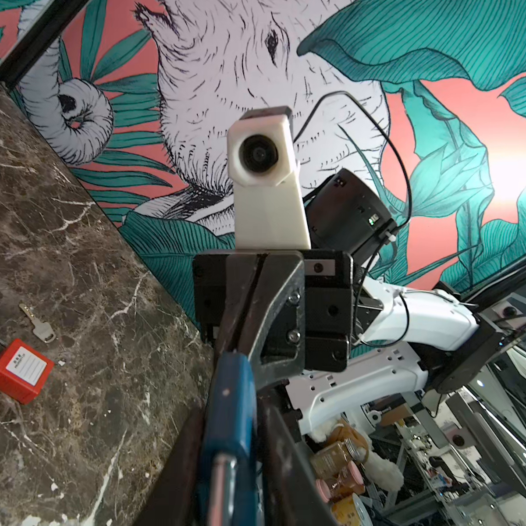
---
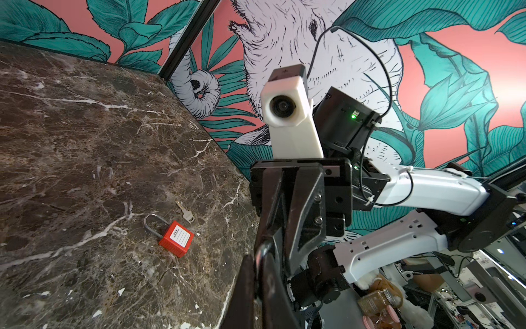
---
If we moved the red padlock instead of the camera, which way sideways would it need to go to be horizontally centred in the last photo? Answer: Right.
